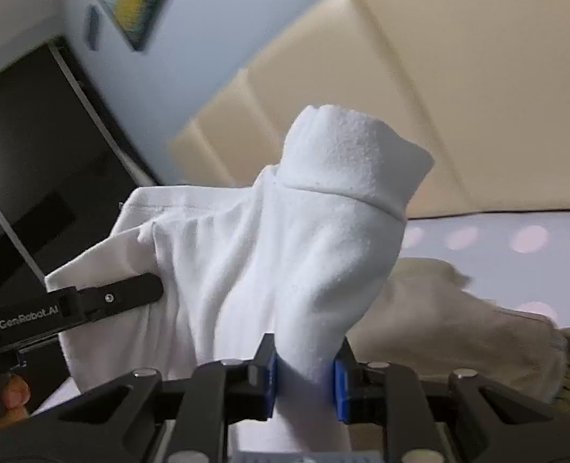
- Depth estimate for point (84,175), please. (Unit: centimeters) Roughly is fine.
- 231 cm
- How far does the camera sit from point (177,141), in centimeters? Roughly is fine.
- 163 cm
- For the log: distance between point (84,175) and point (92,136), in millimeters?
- 260 mm
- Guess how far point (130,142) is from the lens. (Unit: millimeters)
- 2451 mm
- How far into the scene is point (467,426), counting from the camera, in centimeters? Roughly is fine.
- 7 cm
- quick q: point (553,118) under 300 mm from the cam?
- No
